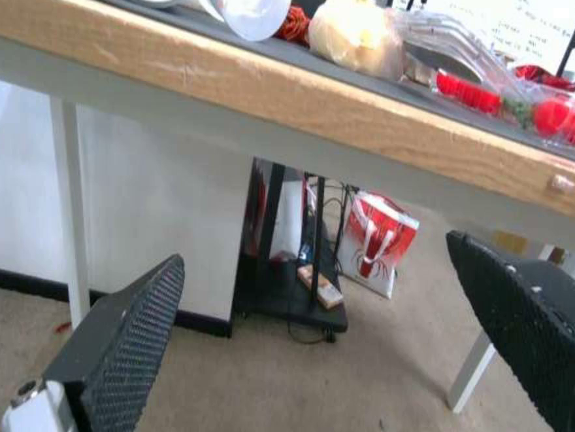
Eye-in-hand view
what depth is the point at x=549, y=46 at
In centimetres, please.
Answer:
Looks like 242.6 cm.
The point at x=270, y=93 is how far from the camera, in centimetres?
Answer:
16.5 cm, roughly.
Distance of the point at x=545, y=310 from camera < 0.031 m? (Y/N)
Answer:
N
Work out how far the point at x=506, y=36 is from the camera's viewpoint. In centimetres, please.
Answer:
Roughly 238.4 cm from the viewpoint.
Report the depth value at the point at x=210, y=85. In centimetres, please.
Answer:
I'd say 16.3 cm.
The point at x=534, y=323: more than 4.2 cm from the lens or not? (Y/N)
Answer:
Y
